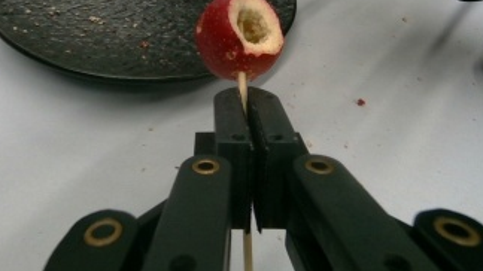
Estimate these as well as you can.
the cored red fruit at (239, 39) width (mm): 29
